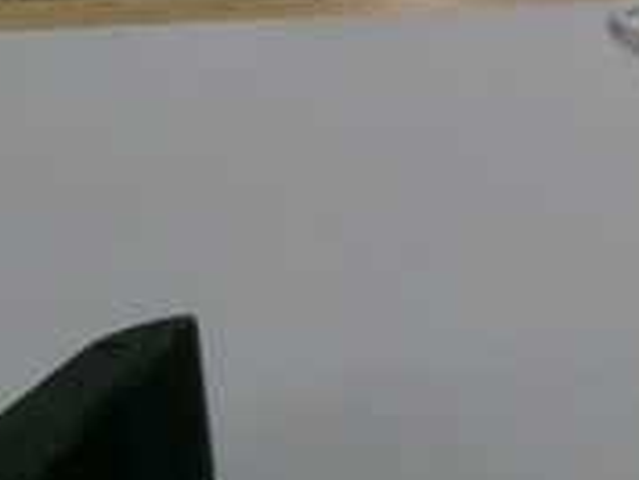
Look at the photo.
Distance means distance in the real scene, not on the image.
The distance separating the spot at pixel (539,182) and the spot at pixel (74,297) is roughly 7 in.
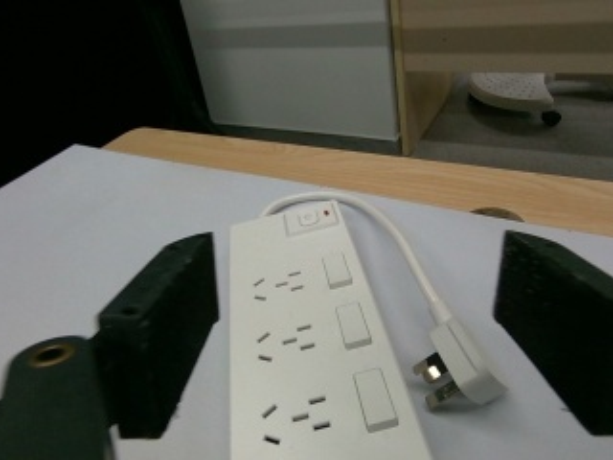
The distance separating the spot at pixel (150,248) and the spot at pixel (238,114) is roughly 60 in.
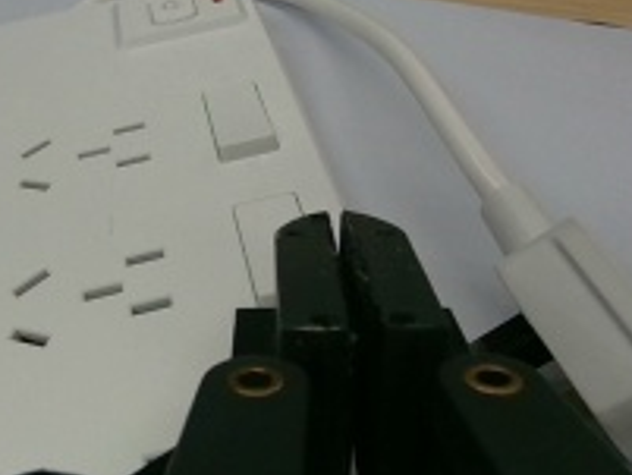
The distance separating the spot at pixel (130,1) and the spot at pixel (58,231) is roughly 4 in.
